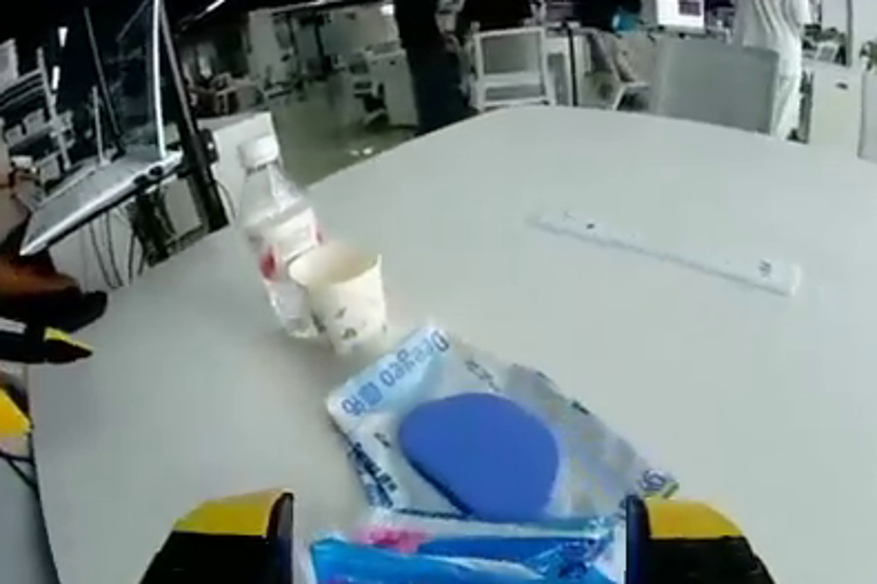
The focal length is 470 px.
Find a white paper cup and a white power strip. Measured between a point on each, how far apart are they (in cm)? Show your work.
White paper cup: pixel (325, 265), depth ≈ 36.4 cm
White power strip: pixel (764, 274), depth ≈ 37.7 cm
Gap in the image plane ≈ 40.3 cm
Depth gap = 37.7 − 36.4 = 1.3 cm
Straight-line distance = √(gap in the image plane² + depth gap²) = √(40.3² + 1.3²) = 40.3 cm
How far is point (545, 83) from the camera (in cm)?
265.5
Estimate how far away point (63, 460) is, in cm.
29.0
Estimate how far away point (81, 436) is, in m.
0.32
